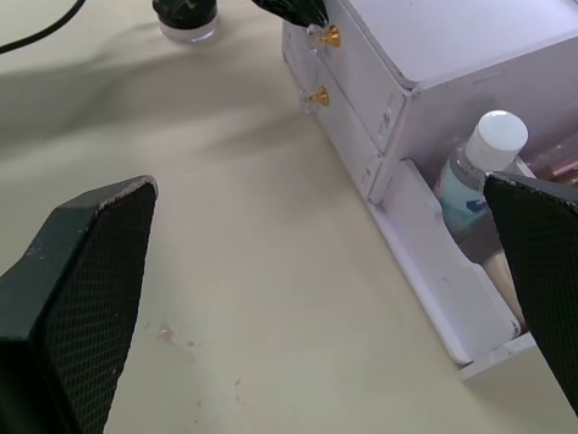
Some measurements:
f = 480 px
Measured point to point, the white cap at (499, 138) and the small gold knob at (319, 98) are 138 mm apart.
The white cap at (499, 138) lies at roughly 222 mm from the camera.
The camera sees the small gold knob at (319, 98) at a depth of 335 mm.
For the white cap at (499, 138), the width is 21 mm.
